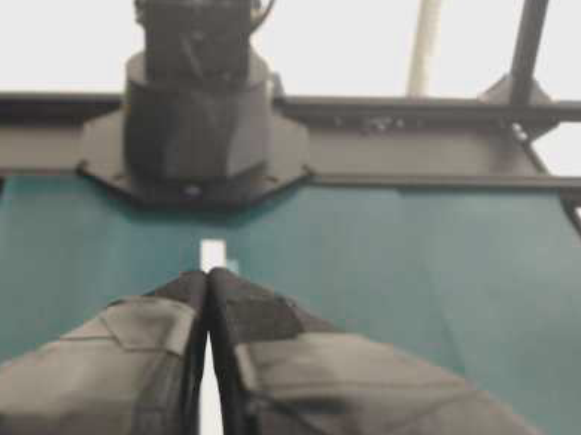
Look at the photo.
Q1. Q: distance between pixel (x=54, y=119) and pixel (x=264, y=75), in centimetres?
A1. ~23.8 cm.

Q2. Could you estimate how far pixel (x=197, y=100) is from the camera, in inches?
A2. ~28.9 in.

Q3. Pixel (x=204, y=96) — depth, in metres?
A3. ~0.735 m.

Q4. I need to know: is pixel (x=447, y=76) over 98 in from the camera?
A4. No.

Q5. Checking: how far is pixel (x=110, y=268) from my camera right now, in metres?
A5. ~0.660 m.

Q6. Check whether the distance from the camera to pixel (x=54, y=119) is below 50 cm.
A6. No.

